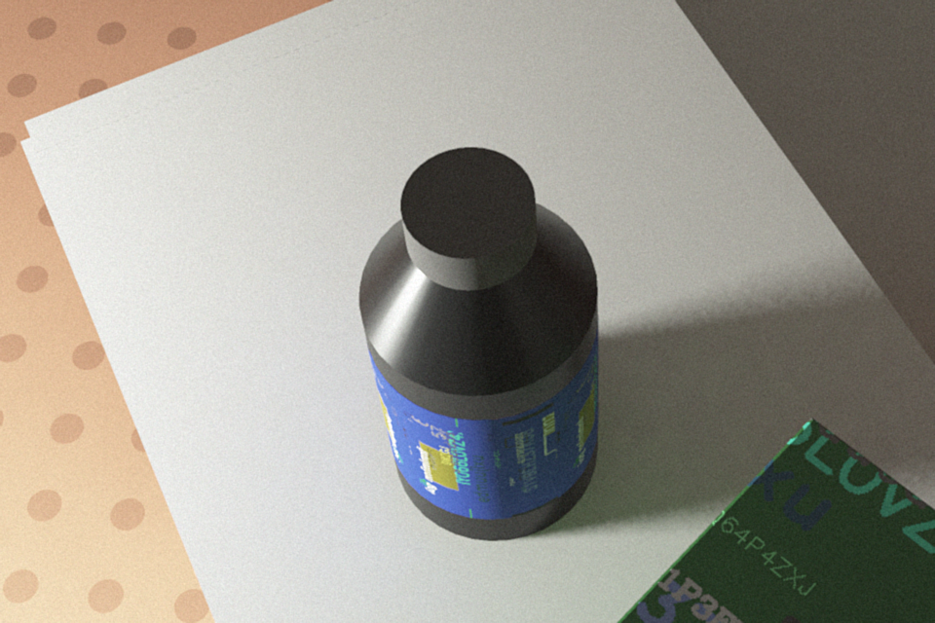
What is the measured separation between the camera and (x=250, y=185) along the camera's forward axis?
1.730ft

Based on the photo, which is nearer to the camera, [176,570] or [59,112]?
[59,112]

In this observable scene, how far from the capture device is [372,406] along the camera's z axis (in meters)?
0.484

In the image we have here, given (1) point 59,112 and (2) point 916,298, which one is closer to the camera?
(1) point 59,112

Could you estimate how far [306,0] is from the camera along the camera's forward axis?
94.5 cm

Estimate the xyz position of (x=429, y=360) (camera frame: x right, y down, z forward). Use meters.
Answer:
(-0.009, 0.011, 0.386)

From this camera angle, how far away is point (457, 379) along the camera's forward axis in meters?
0.386

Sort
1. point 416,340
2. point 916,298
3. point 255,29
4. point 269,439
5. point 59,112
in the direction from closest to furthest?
point 416,340, point 269,439, point 59,112, point 916,298, point 255,29

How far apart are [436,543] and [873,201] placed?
1.007 ft

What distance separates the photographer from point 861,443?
46.8 cm

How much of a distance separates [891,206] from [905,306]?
0.250 ft

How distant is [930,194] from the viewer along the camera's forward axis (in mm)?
676

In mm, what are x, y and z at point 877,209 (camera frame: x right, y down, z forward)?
(169, -42, 693)

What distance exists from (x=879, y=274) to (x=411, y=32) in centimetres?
27.7

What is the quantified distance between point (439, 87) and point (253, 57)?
2.50 inches

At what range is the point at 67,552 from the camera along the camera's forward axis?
78.0 cm

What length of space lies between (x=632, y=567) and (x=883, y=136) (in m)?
0.267

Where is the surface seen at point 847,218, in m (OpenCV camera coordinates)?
(0.159, -0.039, 0.702)

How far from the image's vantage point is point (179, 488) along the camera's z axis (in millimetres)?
475

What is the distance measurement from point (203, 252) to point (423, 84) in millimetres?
91

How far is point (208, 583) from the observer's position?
1.507 ft

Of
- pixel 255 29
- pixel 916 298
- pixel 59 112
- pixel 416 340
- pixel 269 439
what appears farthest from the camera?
pixel 255 29

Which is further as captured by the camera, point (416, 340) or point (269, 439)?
point (269, 439)
